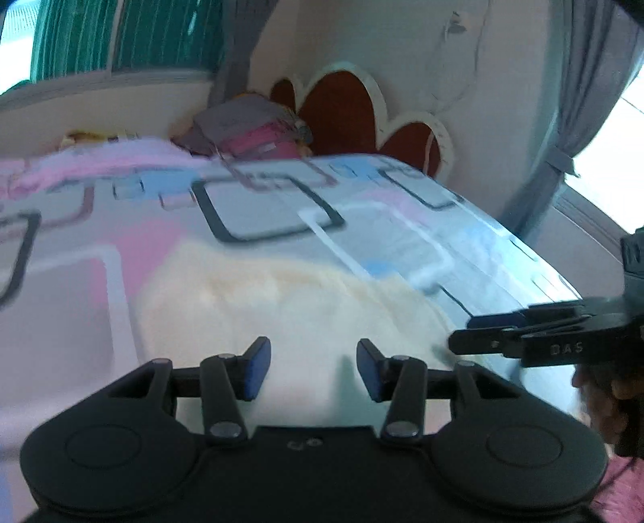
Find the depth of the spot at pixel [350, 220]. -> 58.2 cm
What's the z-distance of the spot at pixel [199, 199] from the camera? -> 51.8 cm
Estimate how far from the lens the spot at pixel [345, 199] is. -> 66.2 cm
